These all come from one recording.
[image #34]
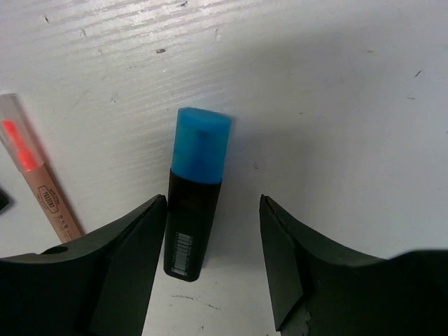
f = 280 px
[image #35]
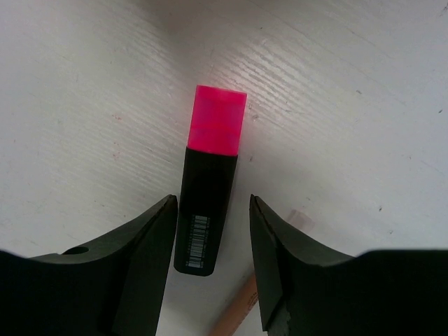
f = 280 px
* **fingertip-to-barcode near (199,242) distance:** 2.3 cm
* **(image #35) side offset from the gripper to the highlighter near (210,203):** left 0.1 cm
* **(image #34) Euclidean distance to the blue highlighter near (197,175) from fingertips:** 2.2 cm
